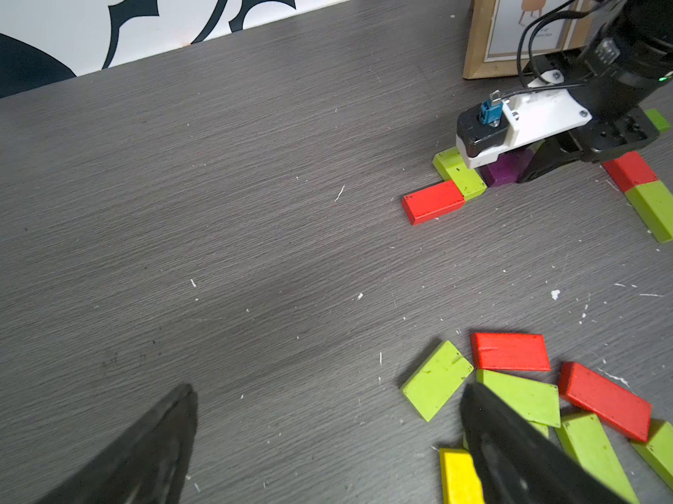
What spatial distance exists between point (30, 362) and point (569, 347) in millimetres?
515

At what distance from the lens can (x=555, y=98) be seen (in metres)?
0.243

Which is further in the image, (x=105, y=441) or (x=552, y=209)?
(x=552, y=209)

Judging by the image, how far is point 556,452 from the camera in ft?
0.228

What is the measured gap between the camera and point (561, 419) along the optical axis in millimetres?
243

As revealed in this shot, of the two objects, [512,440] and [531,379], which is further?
[531,379]

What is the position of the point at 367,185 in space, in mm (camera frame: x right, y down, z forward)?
(37, -74, 335)

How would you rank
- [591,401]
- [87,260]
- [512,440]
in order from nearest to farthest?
[512,440], [591,401], [87,260]

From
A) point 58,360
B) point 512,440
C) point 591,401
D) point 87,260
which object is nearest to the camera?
point 512,440

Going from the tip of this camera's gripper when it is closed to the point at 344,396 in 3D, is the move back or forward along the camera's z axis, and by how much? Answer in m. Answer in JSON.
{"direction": "forward", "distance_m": 0.159}

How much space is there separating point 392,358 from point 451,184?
0.185 m

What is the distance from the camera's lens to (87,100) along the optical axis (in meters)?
0.401

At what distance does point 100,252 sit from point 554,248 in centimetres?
49.7

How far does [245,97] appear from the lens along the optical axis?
0.395 meters

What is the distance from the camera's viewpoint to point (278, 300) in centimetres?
28.7

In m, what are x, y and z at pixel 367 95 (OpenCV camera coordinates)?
(0.043, -0.204, 0.388)

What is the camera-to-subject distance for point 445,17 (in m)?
0.449

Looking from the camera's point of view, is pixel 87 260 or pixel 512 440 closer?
pixel 512 440

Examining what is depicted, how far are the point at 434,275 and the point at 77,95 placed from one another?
568 mm

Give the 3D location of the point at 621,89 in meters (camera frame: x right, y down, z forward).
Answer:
(0.215, -0.115, 0.218)

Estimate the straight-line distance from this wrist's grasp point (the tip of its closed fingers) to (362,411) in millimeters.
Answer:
178

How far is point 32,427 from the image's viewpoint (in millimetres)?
248

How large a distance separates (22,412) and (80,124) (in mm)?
346

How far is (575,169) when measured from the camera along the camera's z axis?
33.8 cm

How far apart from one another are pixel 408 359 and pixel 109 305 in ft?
1.008

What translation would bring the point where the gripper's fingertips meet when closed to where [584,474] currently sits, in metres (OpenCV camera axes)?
(0.057, -0.002, -0.032)

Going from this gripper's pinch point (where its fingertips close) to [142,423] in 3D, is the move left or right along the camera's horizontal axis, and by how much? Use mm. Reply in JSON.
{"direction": "left", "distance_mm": 48}
